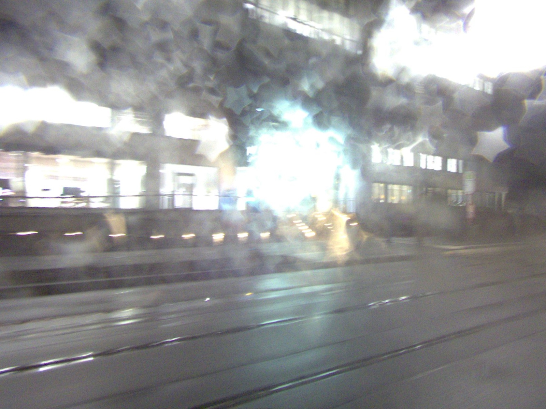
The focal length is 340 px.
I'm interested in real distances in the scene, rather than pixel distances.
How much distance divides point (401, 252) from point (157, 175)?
47.4 feet

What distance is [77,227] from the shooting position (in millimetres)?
14341

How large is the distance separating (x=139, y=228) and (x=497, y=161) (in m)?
42.4

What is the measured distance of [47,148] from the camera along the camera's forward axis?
679 inches

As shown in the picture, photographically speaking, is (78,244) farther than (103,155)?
No

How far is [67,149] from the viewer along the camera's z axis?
58.1ft

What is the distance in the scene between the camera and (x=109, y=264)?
27.3ft

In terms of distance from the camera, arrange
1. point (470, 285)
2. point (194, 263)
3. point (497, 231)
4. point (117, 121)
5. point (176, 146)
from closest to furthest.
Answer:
point (470, 285), point (194, 263), point (117, 121), point (176, 146), point (497, 231)

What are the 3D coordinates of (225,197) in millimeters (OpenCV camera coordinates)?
(-3187, -446, 22478)

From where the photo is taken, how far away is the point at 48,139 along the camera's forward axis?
1733 centimetres

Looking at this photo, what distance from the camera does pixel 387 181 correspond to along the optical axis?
1212 inches

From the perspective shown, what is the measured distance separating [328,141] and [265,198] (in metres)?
8.57

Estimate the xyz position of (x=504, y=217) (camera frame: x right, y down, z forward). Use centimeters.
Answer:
(1782, 96, 2615)

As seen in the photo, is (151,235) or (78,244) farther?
(151,235)

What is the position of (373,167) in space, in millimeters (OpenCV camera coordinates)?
(8915, -3110, 29903)

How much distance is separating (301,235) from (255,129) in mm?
8366

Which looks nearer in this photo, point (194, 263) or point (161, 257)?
point (194, 263)

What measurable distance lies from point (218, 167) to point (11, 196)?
36.4 feet

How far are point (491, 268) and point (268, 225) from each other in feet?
38.8

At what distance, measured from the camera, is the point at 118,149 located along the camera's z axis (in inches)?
748

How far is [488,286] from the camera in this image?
689cm

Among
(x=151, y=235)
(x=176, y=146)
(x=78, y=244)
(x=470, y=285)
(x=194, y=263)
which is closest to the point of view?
(x=470, y=285)

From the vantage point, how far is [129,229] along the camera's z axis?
15.4 metres
